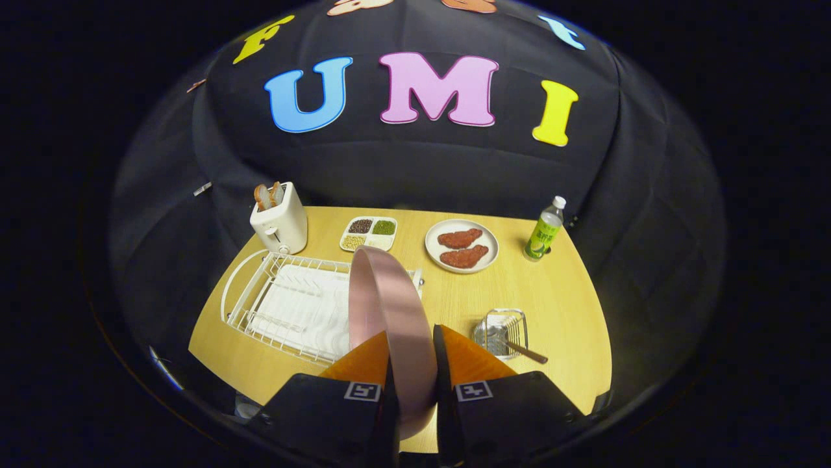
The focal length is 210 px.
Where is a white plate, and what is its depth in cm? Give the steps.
Position in the image: (461, 246)
Edge pixels: (425, 246), (498, 246)
Size in pixels = 498 - 425 = 73 px
True size ≈ 20.2 cm
Distance from the camera = focal length × true size / size in pixels = 210 × 20.2 / 73 = 58.1 cm
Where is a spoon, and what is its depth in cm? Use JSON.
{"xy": [522, 351], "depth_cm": 25.9}
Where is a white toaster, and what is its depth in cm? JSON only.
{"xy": [280, 221], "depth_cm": 46.1}
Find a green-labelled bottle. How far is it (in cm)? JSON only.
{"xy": [544, 231], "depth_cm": 46.3}
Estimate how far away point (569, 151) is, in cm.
59.1
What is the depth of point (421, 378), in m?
0.078
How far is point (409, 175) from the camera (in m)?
0.703
